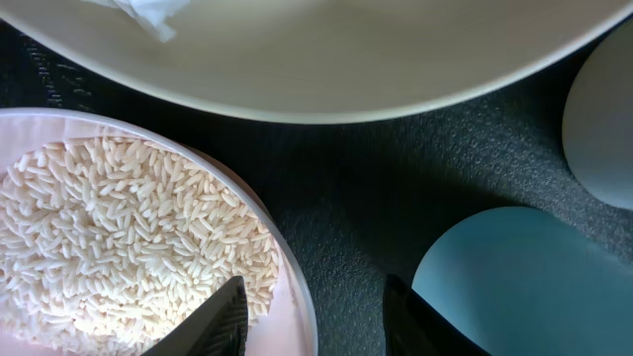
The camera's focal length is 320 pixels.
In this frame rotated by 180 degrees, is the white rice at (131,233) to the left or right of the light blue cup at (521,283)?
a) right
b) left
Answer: a
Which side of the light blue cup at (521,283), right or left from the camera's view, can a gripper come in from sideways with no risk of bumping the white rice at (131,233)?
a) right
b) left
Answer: a
